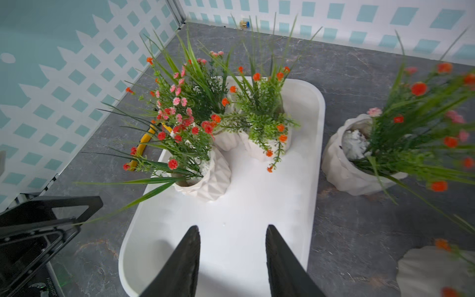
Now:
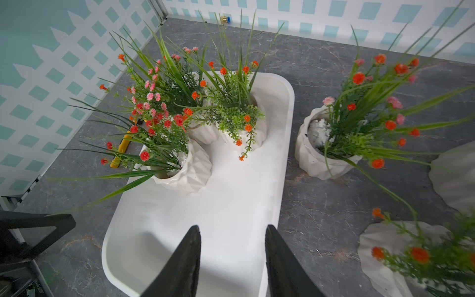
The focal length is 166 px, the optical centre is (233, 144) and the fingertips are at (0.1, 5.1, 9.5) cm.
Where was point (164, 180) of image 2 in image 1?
[185, 188]
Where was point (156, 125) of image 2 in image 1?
[182, 132]
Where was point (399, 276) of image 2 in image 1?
out of view
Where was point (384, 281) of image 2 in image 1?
out of view
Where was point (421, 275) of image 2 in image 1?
out of view
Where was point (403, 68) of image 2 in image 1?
[473, 79]
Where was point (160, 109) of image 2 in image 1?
[185, 114]
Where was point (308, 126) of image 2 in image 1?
[342, 137]
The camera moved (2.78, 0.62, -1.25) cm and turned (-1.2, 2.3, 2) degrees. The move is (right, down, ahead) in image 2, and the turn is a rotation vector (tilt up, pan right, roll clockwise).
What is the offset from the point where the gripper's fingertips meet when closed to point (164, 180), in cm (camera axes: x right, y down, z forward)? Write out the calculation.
Match in image 1: (185, 188)
Lens distortion: small
Without the rotation = (185, 188) rotated by (1.2, -2.3, -2) degrees = (180, 187)
Parallax in x = 180 − 164 = 16 px
Pixels from centre = 180 − 233 = -53 px
Depth = (focal length × move right − pixels from centre × move ahead) ÷ parallax = (166 × 2.78 − (-53) × (-1.25)) ÷ 16 = (461.48 − 66.25) ÷ 16 = 395.23 ÷ 16 = 24.7 cm
Right of the camera ≈ -10.3 cm
Down from the camera ≈ 5.0 cm
Offset = (right, down, depth) − fingertips = (-10.3, 5.0, 24.7) − (0.1, 5.1, 9.5) = (-10.4, -0.1, 15.2) cm
Between the fingers? no
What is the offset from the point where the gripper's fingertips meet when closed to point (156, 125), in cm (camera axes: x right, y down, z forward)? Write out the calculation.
Match in image 1: (182, 132)
Lens distortion: small
Without the rotation = (182, 132) rotated by (1.2, -2.3, -2) degrees = (174, 130)
Parallax in x = 174 − 156 = 18 px
Pixels from centre = 174 − 233 = -59 px
Depth = (focal length × move right − pixels from centre × move ahead) ÷ parallax = (166 × 2.78 − (-59) × (-1.25)) ÷ 18 = (461.48 − 73.75) ÷ 18 = 387.73 ÷ 18 = 21.5 cm
Right of the camera ≈ -10.0 cm
Down from the camera ≈ -2.3 cm
Offset = (right, down, depth) − fingertips = (-10.0, -2.3, 21.5) − (0.1, 5.1, 9.5) = (-10.1, -7.4, 12.0) cm
Between the fingers? no
